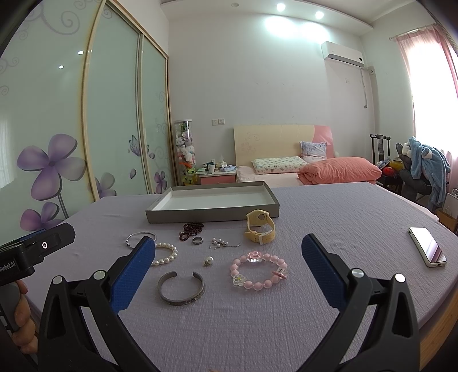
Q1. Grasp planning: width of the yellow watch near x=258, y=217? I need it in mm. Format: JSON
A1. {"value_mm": 61}

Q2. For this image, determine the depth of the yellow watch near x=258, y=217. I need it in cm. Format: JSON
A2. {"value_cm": 35.9}

